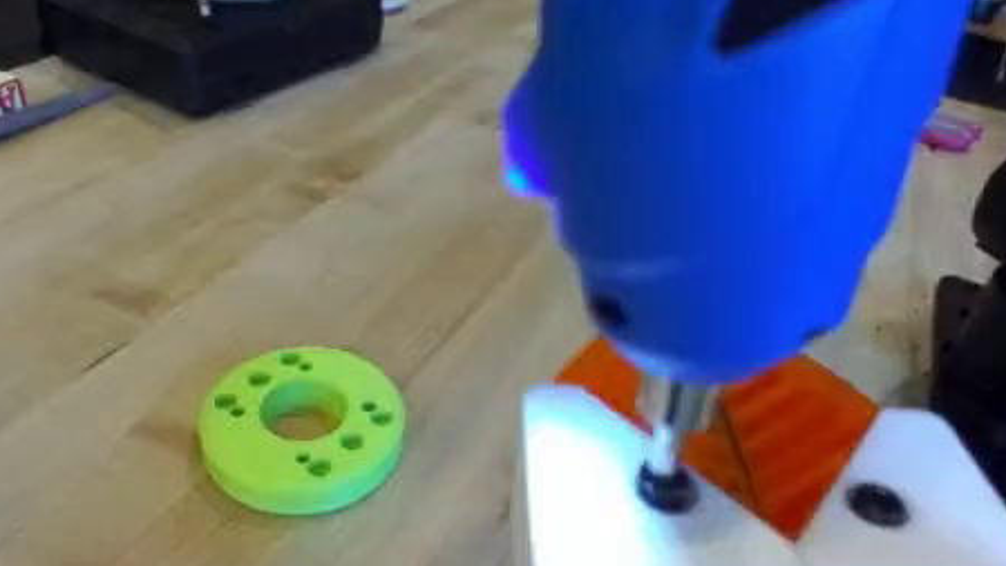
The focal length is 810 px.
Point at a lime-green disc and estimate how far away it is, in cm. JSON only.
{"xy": [296, 477], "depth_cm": 33.2}
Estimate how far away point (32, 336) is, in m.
0.408
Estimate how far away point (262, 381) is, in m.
0.380
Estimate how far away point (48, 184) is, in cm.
52.2
